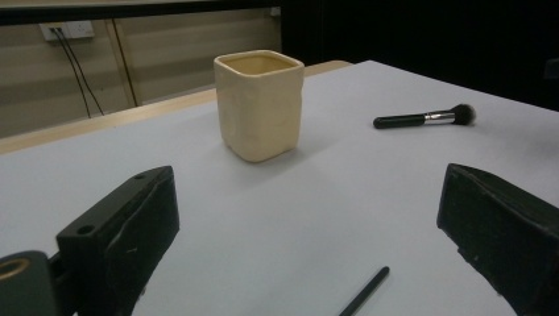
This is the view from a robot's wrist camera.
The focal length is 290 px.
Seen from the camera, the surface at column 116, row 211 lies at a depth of 6.6 centimetres.
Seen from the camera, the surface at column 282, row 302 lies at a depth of 20.4 centimetres.
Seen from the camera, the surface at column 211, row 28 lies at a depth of 154.7 centimetres.
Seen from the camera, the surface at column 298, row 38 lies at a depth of 147.7 centimetres.
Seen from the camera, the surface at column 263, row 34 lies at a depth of 180.3 centimetres.
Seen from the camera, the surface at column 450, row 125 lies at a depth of 43.8 centimetres.
